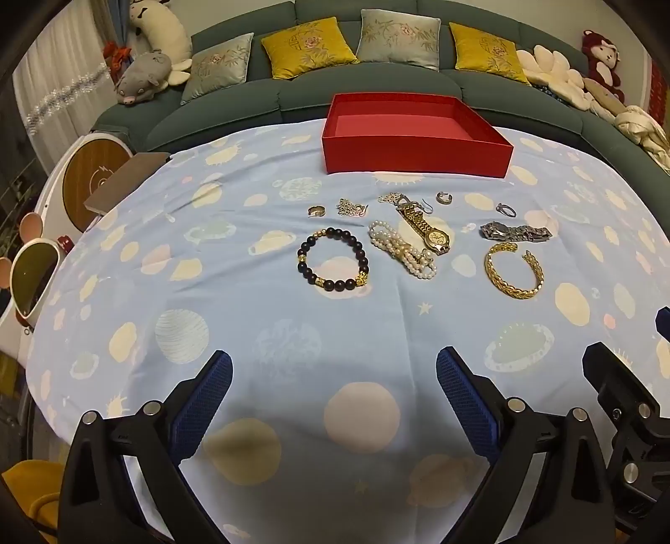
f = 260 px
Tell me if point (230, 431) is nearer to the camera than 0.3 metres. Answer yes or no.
yes
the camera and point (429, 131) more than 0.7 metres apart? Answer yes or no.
no
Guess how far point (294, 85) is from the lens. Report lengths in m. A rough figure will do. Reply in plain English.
In camera coordinates, point (294, 85) has a depth of 0.80 metres.
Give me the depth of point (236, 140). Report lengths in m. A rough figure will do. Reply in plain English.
In camera coordinates, point (236, 140) has a depth of 0.42 metres.
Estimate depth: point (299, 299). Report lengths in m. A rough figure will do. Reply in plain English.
The z-distance from the camera to point (299, 299) is 0.20 metres.
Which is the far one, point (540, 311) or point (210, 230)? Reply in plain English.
Between point (540, 311) and point (210, 230), the one lying at greater depth is point (210, 230).
